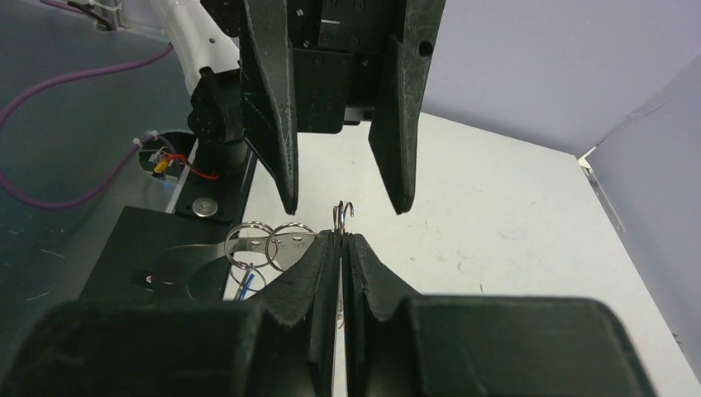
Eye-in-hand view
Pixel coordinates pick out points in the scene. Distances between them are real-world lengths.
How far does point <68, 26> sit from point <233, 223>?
roughly 0.464 metres
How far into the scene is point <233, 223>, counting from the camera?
roughly 0.452 metres
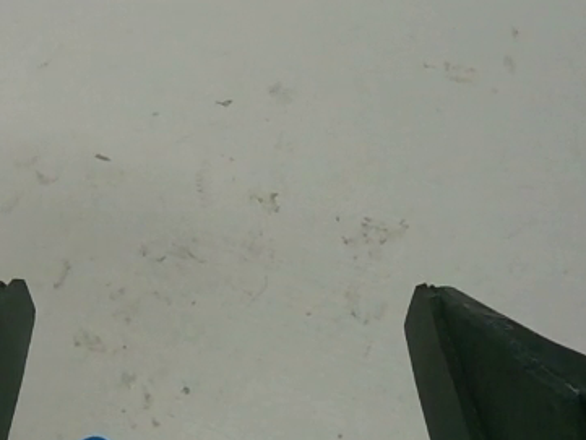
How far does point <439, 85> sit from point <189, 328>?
roughly 0.234 metres
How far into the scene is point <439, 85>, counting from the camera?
roughly 0.478 metres
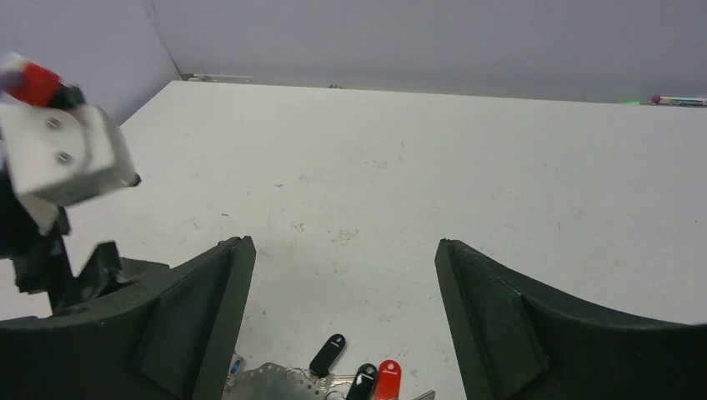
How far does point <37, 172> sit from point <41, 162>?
roughly 0.005 metres
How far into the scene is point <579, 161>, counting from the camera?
roughly 0.508 metres
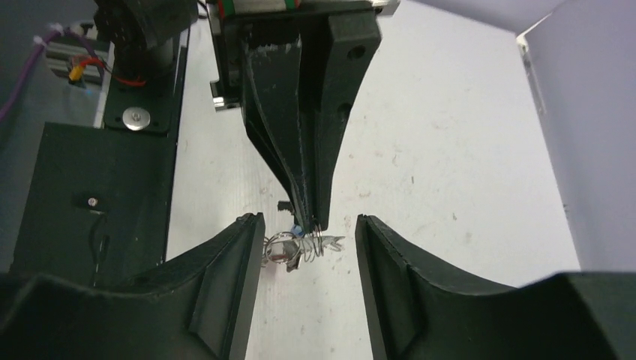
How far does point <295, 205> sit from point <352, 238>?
roughly 0.270 metres
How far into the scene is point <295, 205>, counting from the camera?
roughly 0.190 metres
